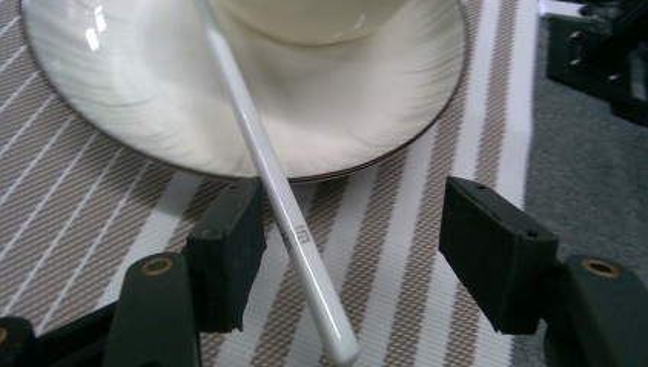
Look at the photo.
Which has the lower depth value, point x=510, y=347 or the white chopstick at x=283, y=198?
Going with the white chopstick at x=283, y=198.
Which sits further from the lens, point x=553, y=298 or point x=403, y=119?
Point x=403, y=119 is farther.
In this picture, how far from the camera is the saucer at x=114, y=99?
It's roughly 5.0 in from the lens.
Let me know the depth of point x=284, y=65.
Depth: 6.2 in.
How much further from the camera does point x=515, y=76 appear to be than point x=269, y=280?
Just about 2.5 in.
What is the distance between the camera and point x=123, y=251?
Estimated at 4.8 in.
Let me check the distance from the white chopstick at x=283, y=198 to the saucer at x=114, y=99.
Best guess: 3.4 in.
